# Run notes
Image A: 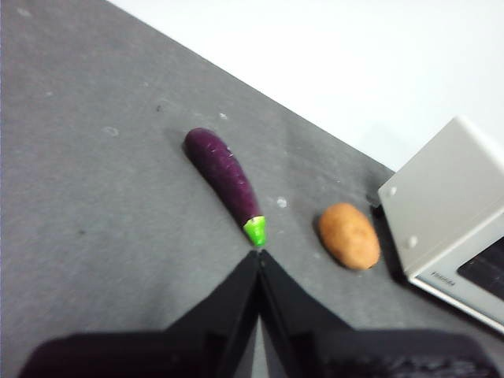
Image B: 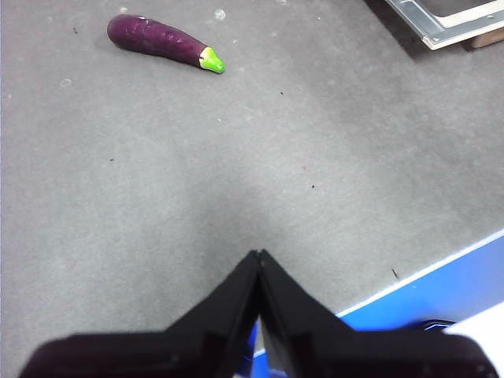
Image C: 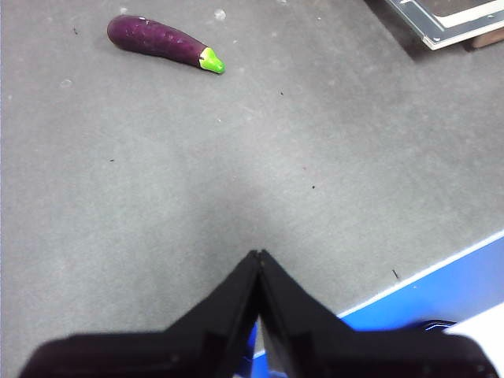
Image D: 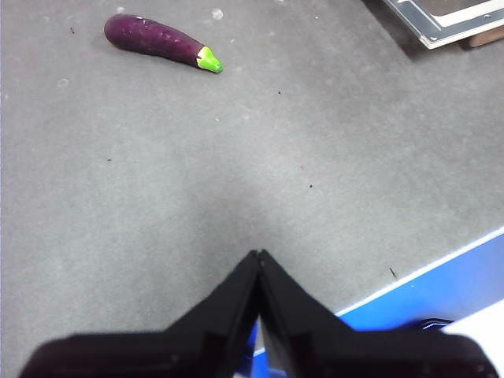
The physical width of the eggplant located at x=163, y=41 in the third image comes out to 3.8 cm.
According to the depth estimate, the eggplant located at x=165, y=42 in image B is 44.9 cm from the camera.
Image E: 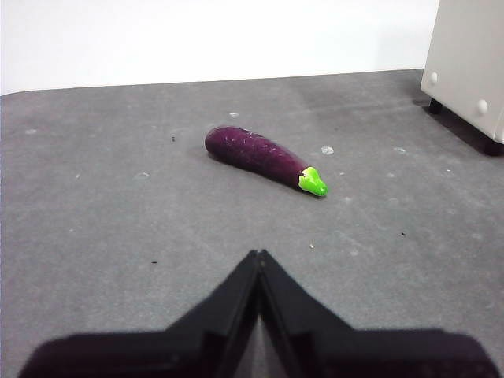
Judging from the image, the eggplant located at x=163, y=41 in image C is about 15.3 cm long.
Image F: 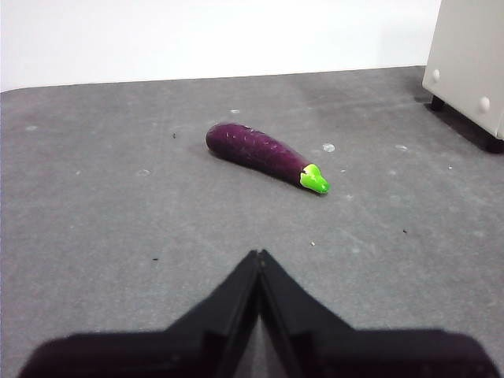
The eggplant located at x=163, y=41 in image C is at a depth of 44.8 cm.
